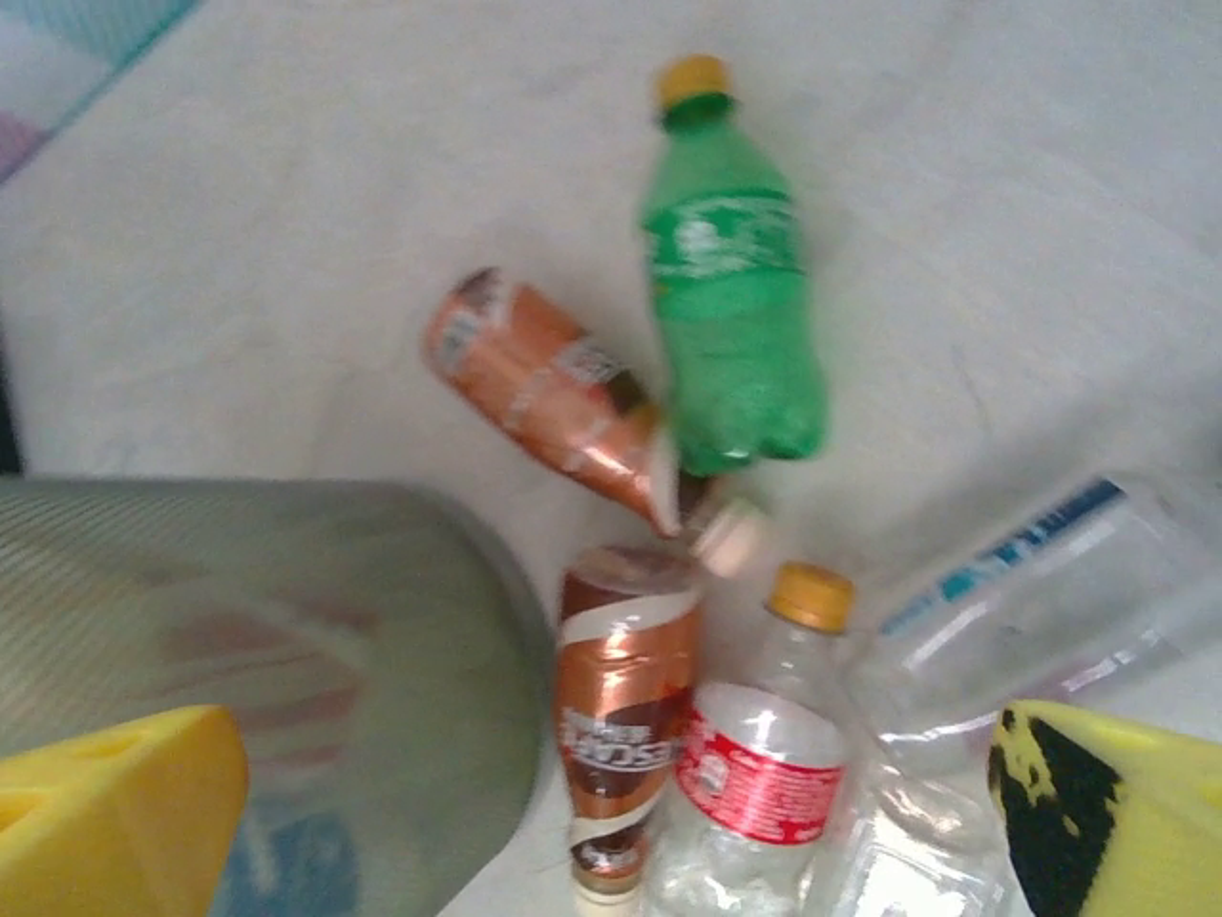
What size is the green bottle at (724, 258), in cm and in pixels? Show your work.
True size ~ 16.0 cm
Edge pixels: (693, 54), (755, 460)
Size in pixels = sqrt((755 - 693)**2 + (460 - 54)**2) = 411 px
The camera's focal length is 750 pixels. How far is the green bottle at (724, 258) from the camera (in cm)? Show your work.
Distance = focal length * true size / size in pixels = 750 * 16.0 / 411 = 29.2 cm
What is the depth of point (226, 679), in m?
0.216
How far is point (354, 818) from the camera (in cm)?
24.6
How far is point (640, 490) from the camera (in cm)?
30.2
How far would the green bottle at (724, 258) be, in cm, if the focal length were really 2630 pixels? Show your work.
Distance = focal length * true size / size in pixels = 2630 * 16.0 / 411 = 102.4 cm
